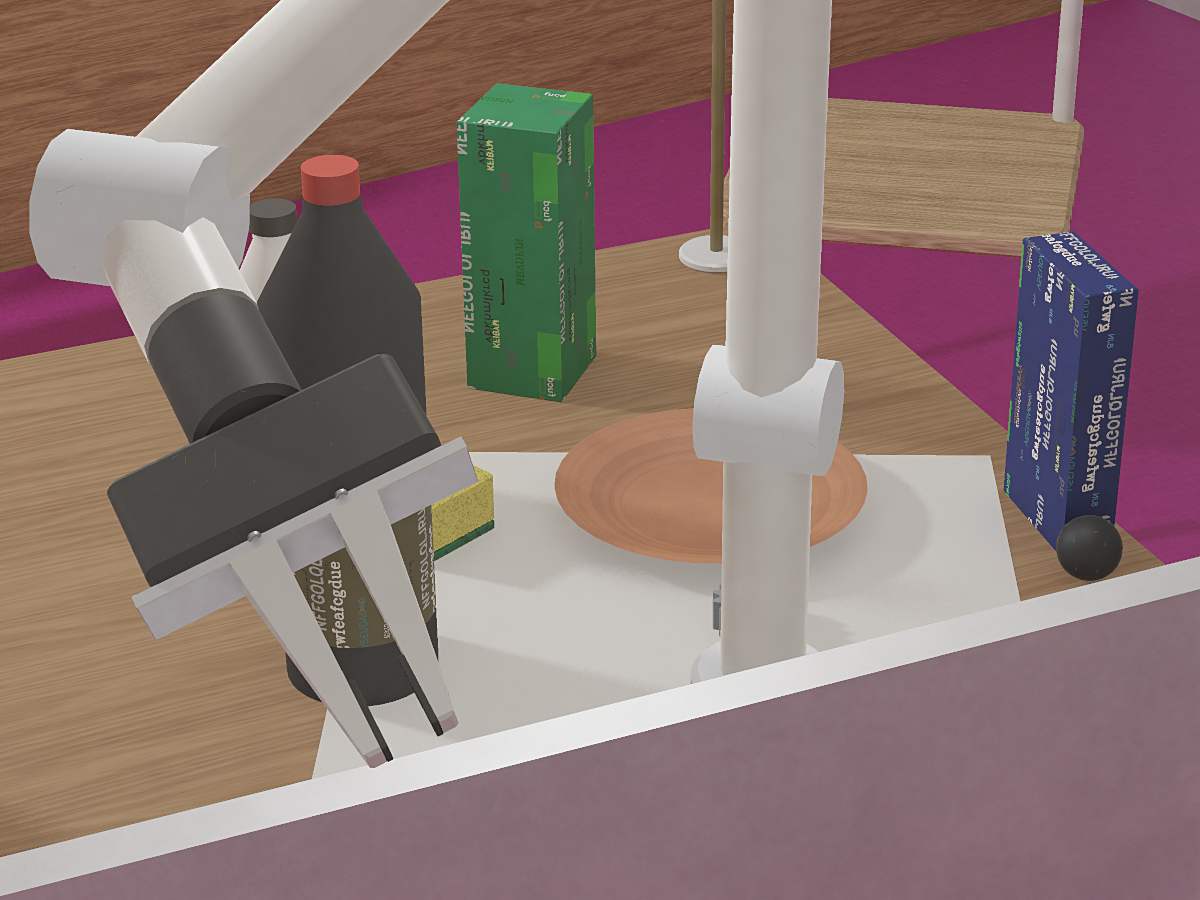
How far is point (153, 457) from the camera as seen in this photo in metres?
1.688

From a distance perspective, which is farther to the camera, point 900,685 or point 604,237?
point 604,237

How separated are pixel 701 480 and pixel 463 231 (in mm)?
239

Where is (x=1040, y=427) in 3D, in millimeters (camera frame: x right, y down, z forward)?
(272, -14, 1565)

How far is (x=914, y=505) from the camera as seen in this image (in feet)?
5.322

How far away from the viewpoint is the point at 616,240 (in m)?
4.178

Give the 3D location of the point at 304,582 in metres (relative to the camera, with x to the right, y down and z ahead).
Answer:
(-0.163, 0.073, 1.401)

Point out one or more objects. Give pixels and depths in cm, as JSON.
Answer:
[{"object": "ball", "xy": [1089, 548], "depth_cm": 151.7}]

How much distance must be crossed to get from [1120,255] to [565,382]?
8.285ft

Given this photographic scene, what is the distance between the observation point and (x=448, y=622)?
4.946ft

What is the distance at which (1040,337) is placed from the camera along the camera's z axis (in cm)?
154.6

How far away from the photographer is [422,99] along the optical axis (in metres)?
4.393

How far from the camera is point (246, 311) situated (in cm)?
95.1

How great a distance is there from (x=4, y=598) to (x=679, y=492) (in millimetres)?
428

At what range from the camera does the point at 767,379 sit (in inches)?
50.67

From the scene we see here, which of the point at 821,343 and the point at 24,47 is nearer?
the point at 821,343

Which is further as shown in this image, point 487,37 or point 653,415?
point 487,37

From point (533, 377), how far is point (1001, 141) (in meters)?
1.719
